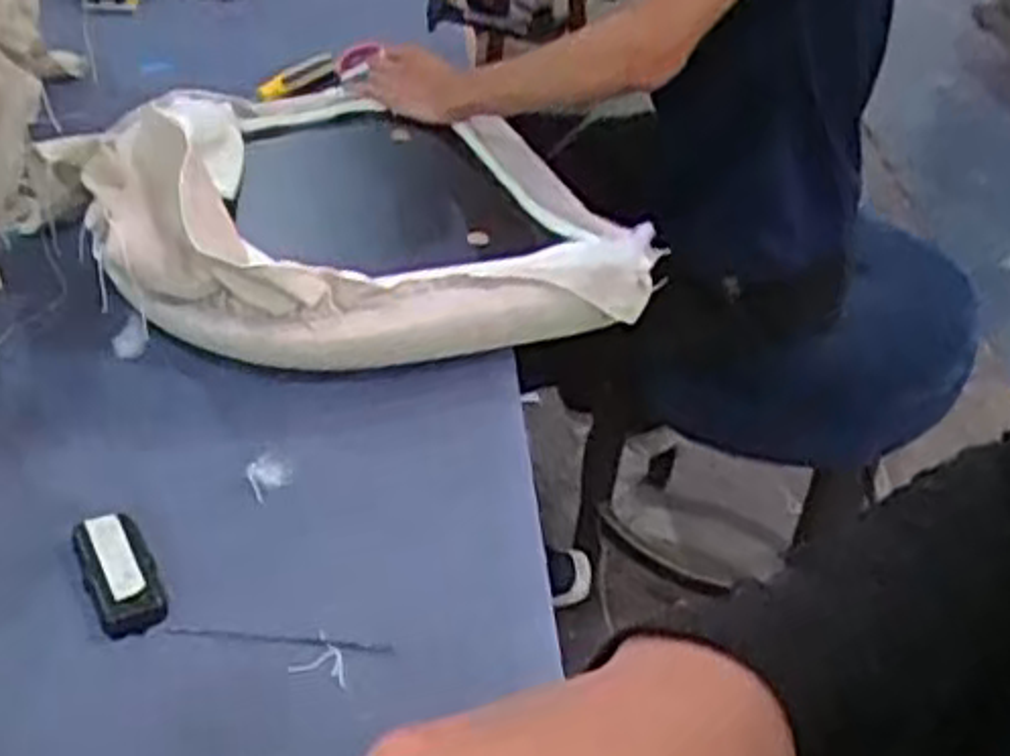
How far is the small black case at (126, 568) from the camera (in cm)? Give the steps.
Endpoints: (100, 514), (143, 634)
Real span ≈ 9.5 cm
Span in pixels = √((143 − 100)² + (634 − 514)²) = 127 px
Focal length ≈ 1190 px
Distance from the camera = focal length × real span / span in pixels = 1190 × 9.5 / 127 = 89.0 cm
